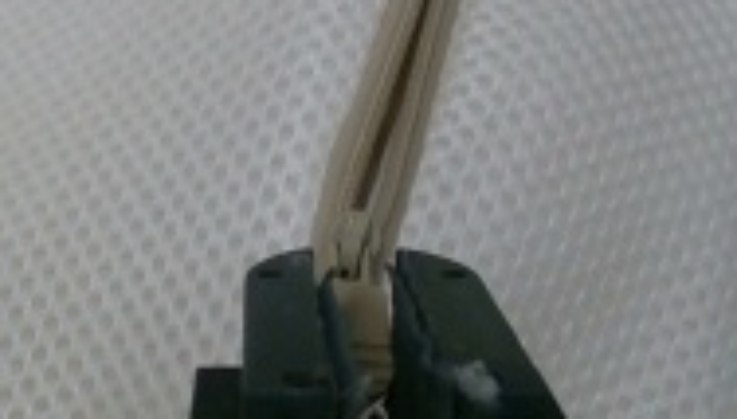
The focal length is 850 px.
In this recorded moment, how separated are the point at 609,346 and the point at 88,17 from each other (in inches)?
4.63

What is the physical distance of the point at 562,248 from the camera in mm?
151

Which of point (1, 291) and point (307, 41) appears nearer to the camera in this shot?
point (1, 291)

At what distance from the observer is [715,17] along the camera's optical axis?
7.02 inches

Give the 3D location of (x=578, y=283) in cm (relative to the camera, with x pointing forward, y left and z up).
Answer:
(14.8, -3.5, -1.3)

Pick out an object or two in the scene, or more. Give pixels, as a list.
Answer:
- pale zipper slider [358,319]

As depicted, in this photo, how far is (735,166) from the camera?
0.164 m

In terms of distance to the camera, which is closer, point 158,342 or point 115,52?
point 158,342

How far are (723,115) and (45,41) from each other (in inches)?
5.20

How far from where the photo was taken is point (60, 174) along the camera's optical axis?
154 mm

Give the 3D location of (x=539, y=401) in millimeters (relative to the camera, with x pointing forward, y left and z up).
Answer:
(78, -15, -17)

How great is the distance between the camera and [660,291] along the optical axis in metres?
0.151

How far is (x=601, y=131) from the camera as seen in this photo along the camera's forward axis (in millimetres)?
161

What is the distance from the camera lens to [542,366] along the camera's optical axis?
0.131m

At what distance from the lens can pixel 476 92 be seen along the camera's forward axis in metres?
0.159

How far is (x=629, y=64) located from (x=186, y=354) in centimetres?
10.0

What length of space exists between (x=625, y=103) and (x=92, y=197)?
0.328 ft
